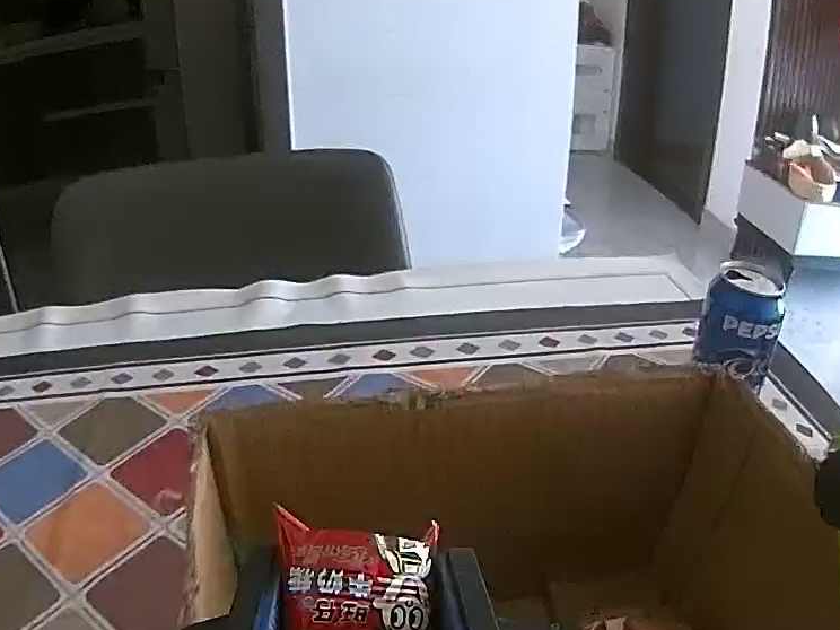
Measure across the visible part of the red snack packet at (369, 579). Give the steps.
Physical size ≈ 2.4 cm
Opposite edges: (282, 579), (427, 579)
Size in the image = 427 − 282 = 145 px
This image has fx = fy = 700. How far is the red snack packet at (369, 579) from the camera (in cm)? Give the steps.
Distance from the camera = focal length × physical size / size in the image = 700 × 2.4 / 145 = 11.6 cm
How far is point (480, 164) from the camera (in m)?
1.416
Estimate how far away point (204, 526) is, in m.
0.234
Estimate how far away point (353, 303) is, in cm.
65.1
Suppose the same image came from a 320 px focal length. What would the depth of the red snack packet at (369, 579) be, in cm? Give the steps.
Distance from the camera = focal length × physical size / size in the image = 320 × 2.4 / 145 = 5.3 cm
